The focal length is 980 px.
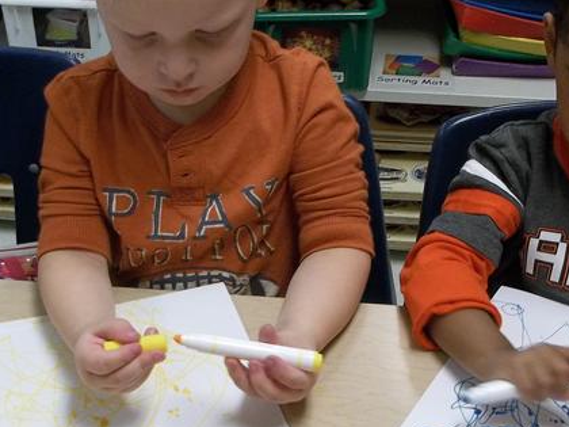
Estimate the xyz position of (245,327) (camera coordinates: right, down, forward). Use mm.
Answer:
(-35, 101, 869)

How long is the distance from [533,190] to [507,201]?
0.11 feet

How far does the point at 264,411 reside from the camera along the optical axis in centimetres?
78

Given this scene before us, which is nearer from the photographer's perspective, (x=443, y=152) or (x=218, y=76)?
(x=218, y=76)

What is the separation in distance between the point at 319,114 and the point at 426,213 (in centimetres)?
22

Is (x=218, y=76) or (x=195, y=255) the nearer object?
(x=218, y=76)

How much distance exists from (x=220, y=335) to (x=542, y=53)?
3.61 ft

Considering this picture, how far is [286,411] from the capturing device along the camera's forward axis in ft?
2.58

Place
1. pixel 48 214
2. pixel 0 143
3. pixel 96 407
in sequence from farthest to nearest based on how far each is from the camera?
pixel 0 143, pixel 48 214, pixel 96 407

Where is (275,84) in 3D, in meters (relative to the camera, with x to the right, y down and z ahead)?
(-0.01, -0.13, 1.01)

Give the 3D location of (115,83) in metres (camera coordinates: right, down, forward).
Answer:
(-0.17, -0.13, 0.99)

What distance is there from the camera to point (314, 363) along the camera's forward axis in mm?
750

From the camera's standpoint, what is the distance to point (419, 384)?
2.70 feet

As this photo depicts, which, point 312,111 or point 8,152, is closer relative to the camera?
point 312,111

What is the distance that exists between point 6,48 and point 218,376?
0.56 metres

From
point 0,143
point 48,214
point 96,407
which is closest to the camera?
point 96,407

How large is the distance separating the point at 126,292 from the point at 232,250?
16 centimetres

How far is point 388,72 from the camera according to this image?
185 cm

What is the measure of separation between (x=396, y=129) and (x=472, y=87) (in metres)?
0.20

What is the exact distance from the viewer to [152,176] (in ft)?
3.23

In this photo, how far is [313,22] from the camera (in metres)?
1.75

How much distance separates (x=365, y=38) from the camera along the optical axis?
1.75 meters

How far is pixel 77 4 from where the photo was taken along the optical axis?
167 cm
